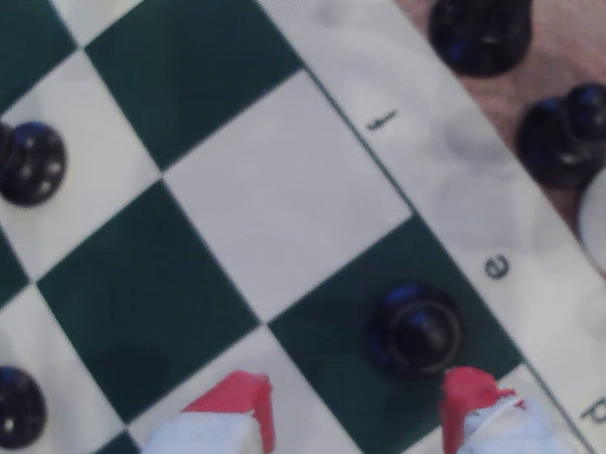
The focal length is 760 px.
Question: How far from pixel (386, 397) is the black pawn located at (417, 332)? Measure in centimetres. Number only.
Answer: 3.1

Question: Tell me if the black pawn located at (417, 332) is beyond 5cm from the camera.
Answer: yes

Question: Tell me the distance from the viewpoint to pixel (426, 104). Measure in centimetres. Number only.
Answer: 15.2

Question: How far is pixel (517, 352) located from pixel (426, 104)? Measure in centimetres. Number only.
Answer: 5.4

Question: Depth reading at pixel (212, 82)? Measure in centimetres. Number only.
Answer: 15.7

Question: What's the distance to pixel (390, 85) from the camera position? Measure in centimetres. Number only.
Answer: 15.3

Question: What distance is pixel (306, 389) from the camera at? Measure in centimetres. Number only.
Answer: 14.7

